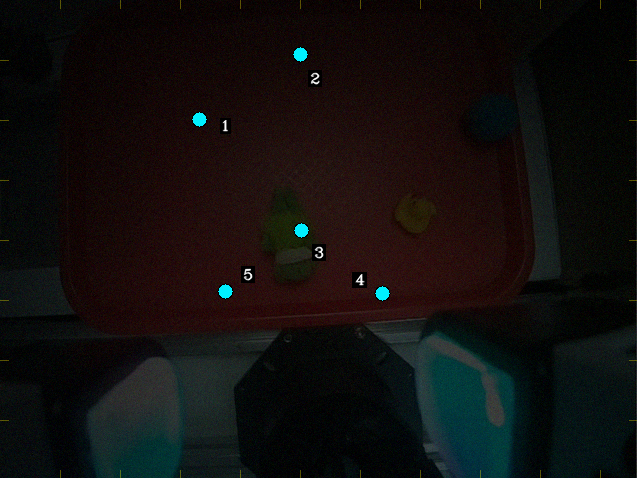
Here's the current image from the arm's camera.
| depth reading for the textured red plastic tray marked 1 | 11.3 inches |
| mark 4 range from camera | 11.1 inches |
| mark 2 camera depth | 11.5 inches |
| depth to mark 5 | 10.9 inches |
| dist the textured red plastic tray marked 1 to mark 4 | 8.7 inches |
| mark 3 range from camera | 10.5 inches |
